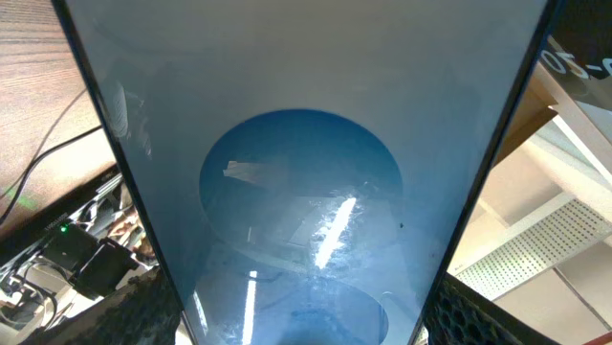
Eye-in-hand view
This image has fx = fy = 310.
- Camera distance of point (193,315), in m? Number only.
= 0.094
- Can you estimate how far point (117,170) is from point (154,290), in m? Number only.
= 0.700
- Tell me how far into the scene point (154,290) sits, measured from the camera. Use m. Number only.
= 0.078
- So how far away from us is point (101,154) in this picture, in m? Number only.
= 0.533
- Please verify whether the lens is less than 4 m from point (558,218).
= yes
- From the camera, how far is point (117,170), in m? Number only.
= 0.669
